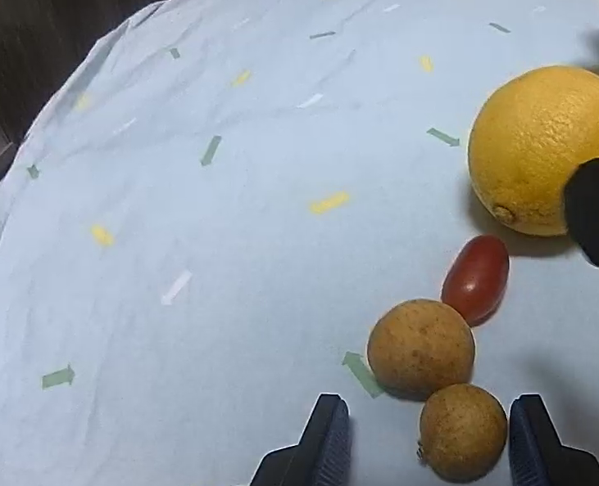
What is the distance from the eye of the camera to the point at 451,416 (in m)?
0.106

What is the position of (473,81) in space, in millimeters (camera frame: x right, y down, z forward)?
(80, -80, 223)

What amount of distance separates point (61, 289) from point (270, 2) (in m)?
0.240

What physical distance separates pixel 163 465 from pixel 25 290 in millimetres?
98

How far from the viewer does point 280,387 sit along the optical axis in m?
0.138

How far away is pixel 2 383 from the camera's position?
0.154 meters

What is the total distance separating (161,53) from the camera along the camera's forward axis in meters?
0.290

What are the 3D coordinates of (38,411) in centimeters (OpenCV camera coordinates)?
(-9.0, 5.2, 14.4)

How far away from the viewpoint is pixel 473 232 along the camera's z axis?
0.530 feet

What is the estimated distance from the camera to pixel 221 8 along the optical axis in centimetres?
32.7

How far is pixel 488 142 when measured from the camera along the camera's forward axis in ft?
0.456

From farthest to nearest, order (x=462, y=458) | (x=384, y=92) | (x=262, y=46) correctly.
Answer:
1. (x=262, y=46)
2. (x=384, y=92)
3. (x=462, y=458)

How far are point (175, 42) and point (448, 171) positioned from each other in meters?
0.207

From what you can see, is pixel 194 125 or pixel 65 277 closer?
pixel 65 277

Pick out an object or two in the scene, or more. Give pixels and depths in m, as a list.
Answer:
- larger longan (419, 348): 0.116 m
- grape tomato (475, 279): 0.137 m
- bench (172, 214): 0.191 m

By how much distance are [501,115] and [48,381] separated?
0.552 ft

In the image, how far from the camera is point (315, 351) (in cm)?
14.3

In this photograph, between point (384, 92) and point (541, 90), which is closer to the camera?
point (541, 90)
